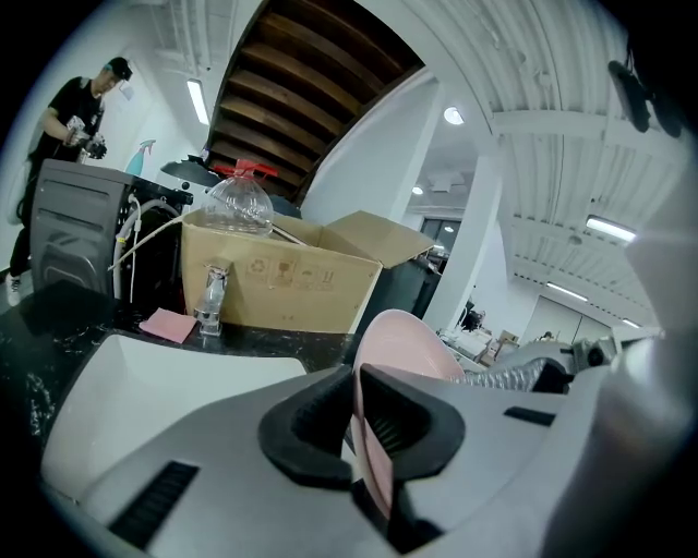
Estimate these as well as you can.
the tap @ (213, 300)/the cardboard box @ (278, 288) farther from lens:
The cardboard box
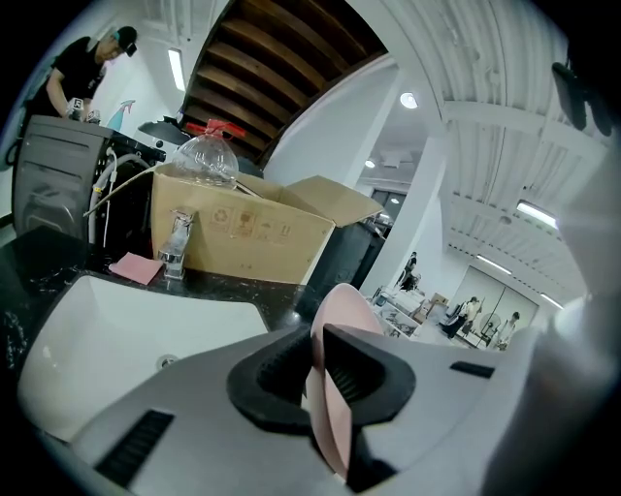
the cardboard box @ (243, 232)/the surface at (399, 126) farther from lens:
The surface at (399, 126)
